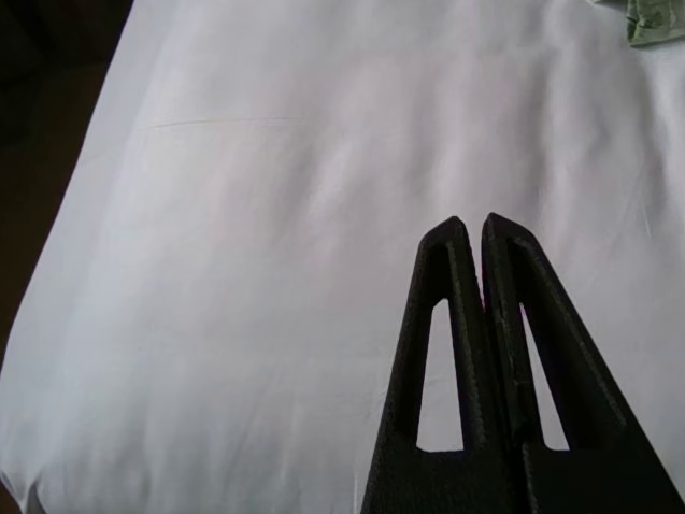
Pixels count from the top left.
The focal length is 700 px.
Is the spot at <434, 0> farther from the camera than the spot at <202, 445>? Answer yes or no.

Yes

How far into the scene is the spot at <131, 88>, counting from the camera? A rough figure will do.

The spot at <131, 88> sits about 43 centimeters away.

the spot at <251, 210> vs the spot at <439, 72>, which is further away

The spot at <439, 72>, I'd say.

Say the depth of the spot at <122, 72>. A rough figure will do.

Maybe 44 centimeters.

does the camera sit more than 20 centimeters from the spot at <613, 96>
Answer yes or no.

Yes

